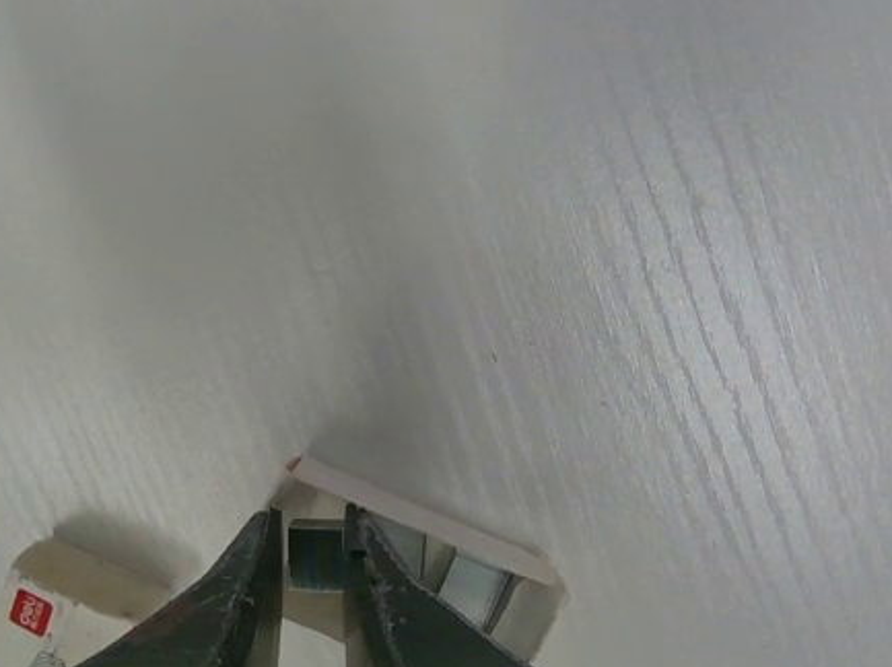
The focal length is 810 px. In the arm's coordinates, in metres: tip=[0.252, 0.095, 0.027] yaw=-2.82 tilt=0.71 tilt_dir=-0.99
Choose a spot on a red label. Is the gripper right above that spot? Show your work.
Red label: pixel (33, 612)
Where the gripper would land: (313, 528)
Error right in the image ≈ -0.058 m
Error up in the image ≈ -0.022 m
Image right, in the arm's axes = (cos(yaw), sin(yaw)) = (cos(-2.82), sin(-2.82)) = (-0.949, -0.316)
Image up, in the arm's axes = (-sin(yaw), cos(yaw)) = (0.316, -0.949)
Move = error right × image right + error up × image up = -0.058 × (-0.949, -0.316) + (-0.022) × (0.316, -0.949) = (0.048, 0.039) m
New position = tip + move = (0.252, 0.095) + (0.048, 0.039) = (0.300, 0.134) m
Length of the move = √(0.048² + 0.039²) = 0.062 m
Lined up (within 0.02 m)? 0.062 ≥ 0.02, so no
